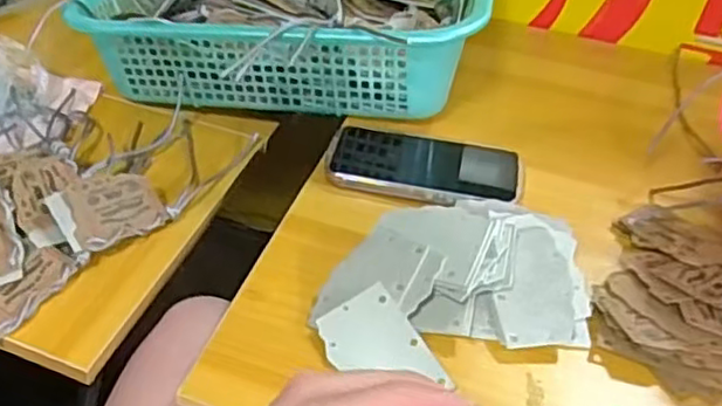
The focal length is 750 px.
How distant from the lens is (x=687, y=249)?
1.895 feet

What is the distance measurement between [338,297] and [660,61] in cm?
53.1

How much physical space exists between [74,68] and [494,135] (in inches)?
19.66

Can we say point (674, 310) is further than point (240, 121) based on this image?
No

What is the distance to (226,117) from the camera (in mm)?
744

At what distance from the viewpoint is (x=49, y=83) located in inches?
28.92

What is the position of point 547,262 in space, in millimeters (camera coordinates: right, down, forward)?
(126, 41, 532)

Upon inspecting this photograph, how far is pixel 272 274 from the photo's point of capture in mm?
538

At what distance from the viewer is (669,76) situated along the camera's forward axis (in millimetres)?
825

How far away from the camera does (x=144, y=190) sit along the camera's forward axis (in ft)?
1.983

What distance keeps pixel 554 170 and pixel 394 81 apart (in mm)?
160

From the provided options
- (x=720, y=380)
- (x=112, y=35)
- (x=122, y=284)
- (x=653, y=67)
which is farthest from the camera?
(x=653, y=67)

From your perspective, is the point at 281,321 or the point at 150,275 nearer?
the point at 281,321

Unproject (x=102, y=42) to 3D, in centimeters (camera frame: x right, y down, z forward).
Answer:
(-24.5, -15.2, 69.0)

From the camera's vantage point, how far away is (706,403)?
1.631 feet

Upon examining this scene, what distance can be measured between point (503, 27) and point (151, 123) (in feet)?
1.399

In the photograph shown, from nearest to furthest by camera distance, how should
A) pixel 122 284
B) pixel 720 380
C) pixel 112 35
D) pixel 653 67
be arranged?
pixel 720 380 → pixel 122 284 → pixel 112 35 → pixel 653 67

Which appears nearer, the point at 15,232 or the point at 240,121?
the point at 15,232

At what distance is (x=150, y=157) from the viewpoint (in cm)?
67.6

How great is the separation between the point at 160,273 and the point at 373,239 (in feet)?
0.558

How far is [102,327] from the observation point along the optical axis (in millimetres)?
526

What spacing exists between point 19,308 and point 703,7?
74.3 cm

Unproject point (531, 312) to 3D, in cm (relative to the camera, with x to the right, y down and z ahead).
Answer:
(11.1, 7.2, 51.0)
